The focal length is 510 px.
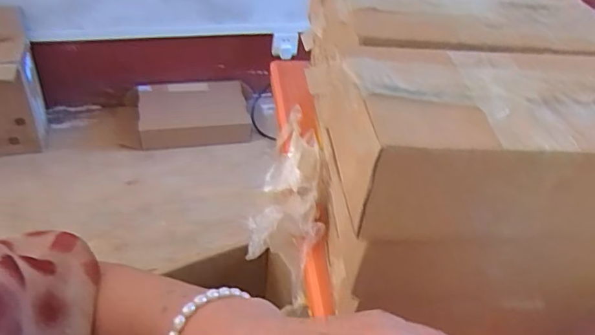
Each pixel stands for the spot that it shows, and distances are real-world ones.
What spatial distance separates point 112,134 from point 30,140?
24.5 cm

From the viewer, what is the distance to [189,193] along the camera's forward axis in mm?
1474

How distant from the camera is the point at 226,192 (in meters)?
1.488

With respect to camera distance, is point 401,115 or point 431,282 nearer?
point 401,115

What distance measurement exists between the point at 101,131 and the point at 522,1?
1.495 m

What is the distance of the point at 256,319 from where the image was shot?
10.52 inches

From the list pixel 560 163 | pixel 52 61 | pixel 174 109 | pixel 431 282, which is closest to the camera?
pixel 560 163

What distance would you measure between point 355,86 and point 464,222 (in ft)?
0.333

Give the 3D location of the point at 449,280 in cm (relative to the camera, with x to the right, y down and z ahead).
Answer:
(10.3, 7.7, 34.4)

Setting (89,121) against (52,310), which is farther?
(89,121)

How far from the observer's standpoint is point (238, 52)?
5.431 ft

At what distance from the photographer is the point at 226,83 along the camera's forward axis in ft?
5.874

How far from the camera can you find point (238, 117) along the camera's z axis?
5.510ft

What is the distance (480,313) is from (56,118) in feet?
5.128

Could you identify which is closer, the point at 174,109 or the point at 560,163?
the point at 560,163

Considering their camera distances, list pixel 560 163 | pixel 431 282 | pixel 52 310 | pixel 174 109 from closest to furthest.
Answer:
pixel 560 163 < pixel 52 310 < pixel 431 282 < pixel 174 109

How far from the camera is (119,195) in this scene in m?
1.465

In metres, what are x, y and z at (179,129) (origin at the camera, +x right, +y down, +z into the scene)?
(-0.381, -0.122, 1.639)

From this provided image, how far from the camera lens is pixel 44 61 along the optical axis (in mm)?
1498

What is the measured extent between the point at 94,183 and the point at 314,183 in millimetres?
1169

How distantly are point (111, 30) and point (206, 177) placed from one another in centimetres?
54.1

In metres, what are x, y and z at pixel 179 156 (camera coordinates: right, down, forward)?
(-0.372, -0.034, 1.600)

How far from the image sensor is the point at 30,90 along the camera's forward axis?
1400 millimetres
